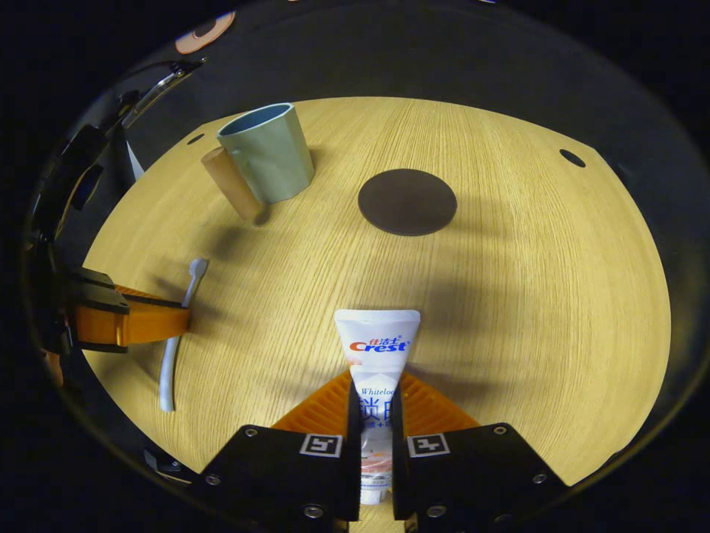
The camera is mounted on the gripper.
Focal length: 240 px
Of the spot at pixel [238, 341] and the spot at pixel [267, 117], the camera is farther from the spot at pixel [267, 117].
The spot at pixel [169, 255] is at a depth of 6.9 in.
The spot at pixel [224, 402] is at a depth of 4.5 in.
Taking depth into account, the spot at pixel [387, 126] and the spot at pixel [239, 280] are 9.2 in apart.
